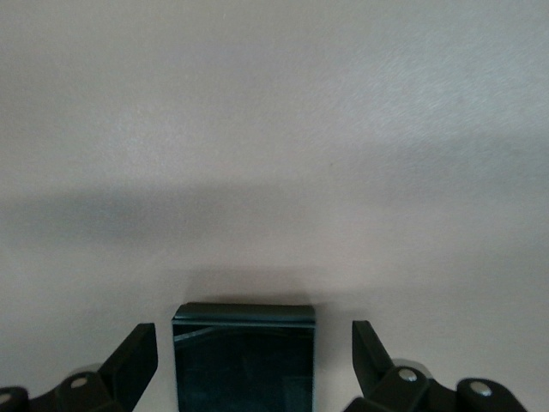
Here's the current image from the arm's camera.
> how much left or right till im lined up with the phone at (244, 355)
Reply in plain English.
5 mm left, roughly.
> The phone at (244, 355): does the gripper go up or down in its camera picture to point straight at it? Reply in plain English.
Down in the wrist-cam view.
